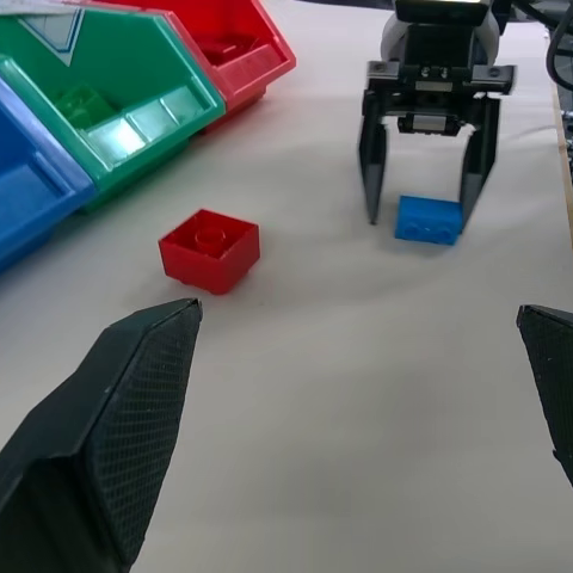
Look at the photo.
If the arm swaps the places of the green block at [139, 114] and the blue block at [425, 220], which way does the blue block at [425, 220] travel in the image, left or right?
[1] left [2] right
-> 1
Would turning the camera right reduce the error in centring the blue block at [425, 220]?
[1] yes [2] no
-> 1
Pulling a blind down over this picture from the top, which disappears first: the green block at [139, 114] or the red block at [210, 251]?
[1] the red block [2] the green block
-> 2
